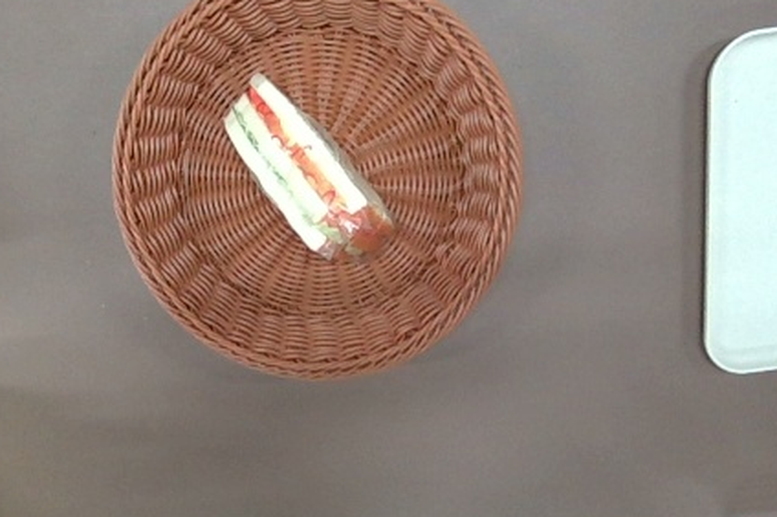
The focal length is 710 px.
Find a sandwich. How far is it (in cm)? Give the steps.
Location: (305, 167)
Edges: (269, 199), (334, 146)
Size in pixels = √((334 − 269)² + (199 − 146)²) = 84 px
True size ≈ 5.5 cm
Distance from the camera = focal length × true size / size in pixels = 710 × 5.5 / 84 = 46.5 cm
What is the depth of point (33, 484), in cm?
65.4
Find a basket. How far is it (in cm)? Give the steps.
Location: (178, 259)
Edges: (112, 169), (521, 169)
Size in pixels = 521 − 112 = 409 px
True size ≈ 29.0 cm
Distance from the camera = focal length × true size / size in pixels = 710 × 29.0 / 409 = 50.3 cm
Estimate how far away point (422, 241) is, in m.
0.558
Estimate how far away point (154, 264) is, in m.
0.532
